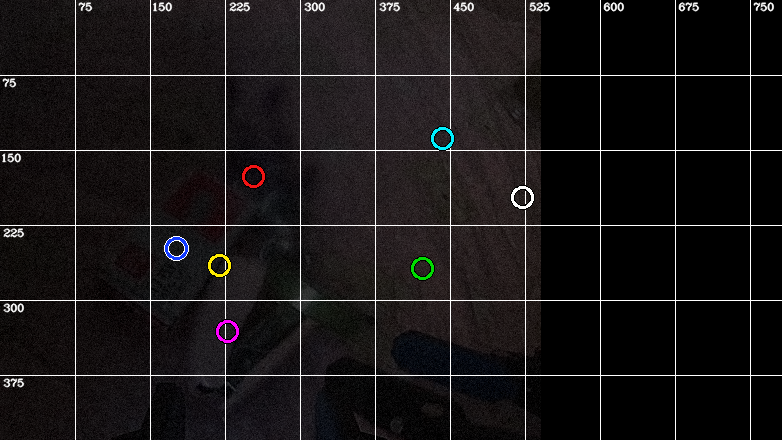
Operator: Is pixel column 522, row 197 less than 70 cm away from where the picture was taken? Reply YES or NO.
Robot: YES
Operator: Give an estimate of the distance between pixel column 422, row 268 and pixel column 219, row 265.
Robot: around 12.9 cm
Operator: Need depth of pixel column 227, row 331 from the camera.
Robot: around 16.9 cm
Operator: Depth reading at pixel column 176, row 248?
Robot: around 18.4 cm
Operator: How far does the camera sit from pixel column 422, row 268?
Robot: around 25.8 cm
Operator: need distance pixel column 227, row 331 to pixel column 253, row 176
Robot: around 9.4 cm
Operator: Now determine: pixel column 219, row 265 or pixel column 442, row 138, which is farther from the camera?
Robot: pixel column 442, row 138
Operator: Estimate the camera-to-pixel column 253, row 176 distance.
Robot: around 23.8 cm
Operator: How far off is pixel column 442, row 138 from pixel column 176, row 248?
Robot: around 24.4 cm
